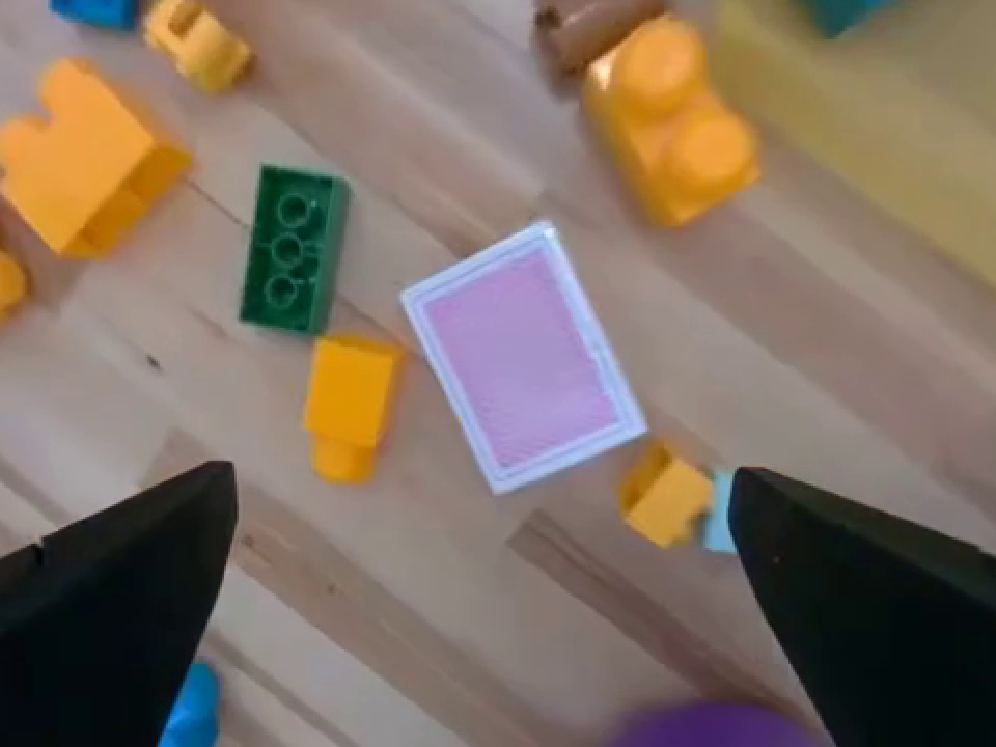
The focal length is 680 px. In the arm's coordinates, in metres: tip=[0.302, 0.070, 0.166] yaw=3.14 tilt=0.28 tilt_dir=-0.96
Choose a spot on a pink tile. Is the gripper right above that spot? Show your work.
Pink tile: pixel (526, 353)
Spot straight below the gripper: (518, 370)
Error right in the picture ≈ 0.003 m
Error up in the picture ≈ 0.006 m
Picture right, in the arm's axes = (cos(yaw), sin(yaw)) = (cos(3.14), sin(3.14)) = (-1.000, 0.002)
Picture up, in the arm's axes = (-sin(yaw), cos(yaw)) = (-0.002, -1.000)
Move = error right · picture right + error up · picture up = 0.003 · (-1.000, 0.002) + 0.006 · (-0.002, -1.000) = (-0.003, -0.006) m
Target = tip + move = (0.302, 0.070) + (-0.003, -0.006) = (0.299, 0.064) m
Distance to move = √((-0.003)² + (-0.006)²) = 0.007 m
Lined up (within 0.02 m)? 0.007 < 0.02, so yes
